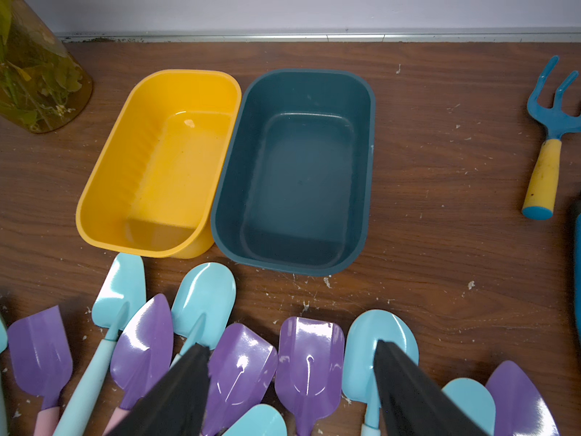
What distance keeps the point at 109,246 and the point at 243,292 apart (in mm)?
160

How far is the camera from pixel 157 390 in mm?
70

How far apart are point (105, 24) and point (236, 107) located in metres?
0.414

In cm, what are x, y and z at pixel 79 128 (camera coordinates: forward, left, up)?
(43.3, 38.7, 15.3)

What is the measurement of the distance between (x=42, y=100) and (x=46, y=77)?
3.6 cm

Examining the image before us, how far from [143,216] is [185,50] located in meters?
0.332

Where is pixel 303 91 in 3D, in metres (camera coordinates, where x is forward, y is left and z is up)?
(0.348, -0.017, 0.167)

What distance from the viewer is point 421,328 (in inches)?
10.89

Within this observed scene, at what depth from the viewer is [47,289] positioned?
0.323 metres

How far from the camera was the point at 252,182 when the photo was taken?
345 millimetres

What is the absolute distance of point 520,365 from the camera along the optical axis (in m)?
0.260

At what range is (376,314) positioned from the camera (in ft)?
0.884

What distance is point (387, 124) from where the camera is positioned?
37.1 cm

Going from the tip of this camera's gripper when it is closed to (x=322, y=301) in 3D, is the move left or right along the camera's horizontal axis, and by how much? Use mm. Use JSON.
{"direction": "right", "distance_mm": 37}

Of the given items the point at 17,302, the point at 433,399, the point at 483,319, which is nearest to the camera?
the point at 433,399

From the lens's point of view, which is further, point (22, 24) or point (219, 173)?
point (22, 24)

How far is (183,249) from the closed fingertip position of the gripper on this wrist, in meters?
0.204

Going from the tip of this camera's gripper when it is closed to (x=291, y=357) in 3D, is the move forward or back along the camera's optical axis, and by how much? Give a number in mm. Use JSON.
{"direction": "forward", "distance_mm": 165}

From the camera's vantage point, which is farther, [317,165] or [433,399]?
[317,165]

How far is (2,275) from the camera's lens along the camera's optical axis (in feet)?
1.099

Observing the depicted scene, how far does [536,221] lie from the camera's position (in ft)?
1.010

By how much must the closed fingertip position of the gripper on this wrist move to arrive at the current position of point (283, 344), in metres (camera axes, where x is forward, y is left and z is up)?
(0.166, 0.009, -0.074)

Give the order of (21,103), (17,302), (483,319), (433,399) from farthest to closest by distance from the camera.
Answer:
(21,103), (17,302), (483,319), (433,399)

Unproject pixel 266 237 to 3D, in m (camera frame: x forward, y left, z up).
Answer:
(0.319, 0.031, -0.024)

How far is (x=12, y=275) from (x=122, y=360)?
0.733ft

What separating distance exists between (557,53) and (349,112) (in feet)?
1.135

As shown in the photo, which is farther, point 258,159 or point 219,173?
point 258,159
